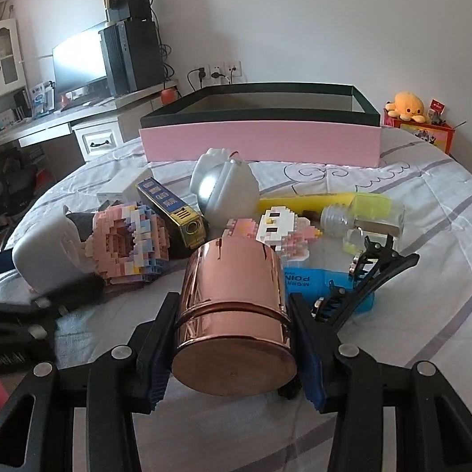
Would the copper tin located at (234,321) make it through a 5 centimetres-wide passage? yep
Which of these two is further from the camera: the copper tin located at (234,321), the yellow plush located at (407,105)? the yellow plush
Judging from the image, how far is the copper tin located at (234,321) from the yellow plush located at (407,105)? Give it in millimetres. About 1257 millimetres.
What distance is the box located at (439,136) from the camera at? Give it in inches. The box located at (439,136) sits about 36.0 inches away.
